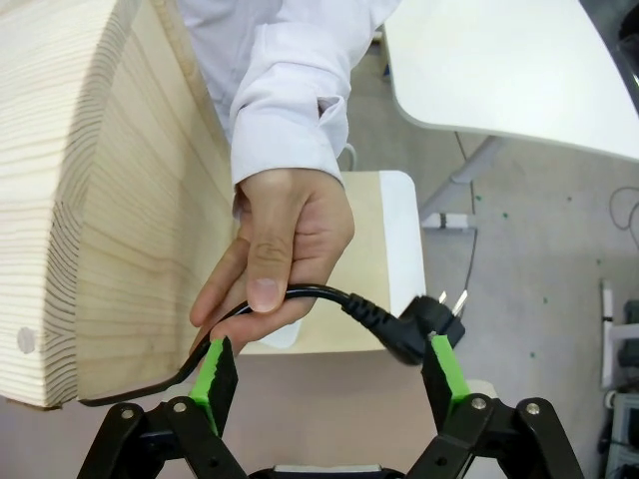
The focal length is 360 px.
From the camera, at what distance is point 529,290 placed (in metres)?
1.360

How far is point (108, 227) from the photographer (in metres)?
0.124

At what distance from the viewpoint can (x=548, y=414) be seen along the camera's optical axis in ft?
0.265

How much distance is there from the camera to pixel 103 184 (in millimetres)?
119

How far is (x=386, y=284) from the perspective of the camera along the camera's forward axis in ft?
1.250

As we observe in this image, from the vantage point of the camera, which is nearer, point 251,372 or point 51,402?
point 51,402

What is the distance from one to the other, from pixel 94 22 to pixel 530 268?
163.2 centimetres

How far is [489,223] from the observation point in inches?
55.93

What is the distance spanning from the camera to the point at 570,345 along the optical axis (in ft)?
4.299

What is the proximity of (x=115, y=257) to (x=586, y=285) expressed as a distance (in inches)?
72.31

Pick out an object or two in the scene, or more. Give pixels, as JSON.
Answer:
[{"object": "plug", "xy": [420, 329]}]

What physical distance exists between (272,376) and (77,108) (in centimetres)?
36.6

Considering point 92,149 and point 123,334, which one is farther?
point 123,334

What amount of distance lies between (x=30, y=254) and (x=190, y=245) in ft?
0.496

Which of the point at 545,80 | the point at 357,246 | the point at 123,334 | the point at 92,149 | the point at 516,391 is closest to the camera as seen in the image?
the point at 92,149

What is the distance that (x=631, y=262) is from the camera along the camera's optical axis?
1.412 m

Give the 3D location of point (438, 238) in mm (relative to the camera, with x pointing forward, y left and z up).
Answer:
(1403, -477, 41)

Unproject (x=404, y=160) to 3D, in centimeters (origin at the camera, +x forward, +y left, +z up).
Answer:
(148.0, -36.1, 37.5)
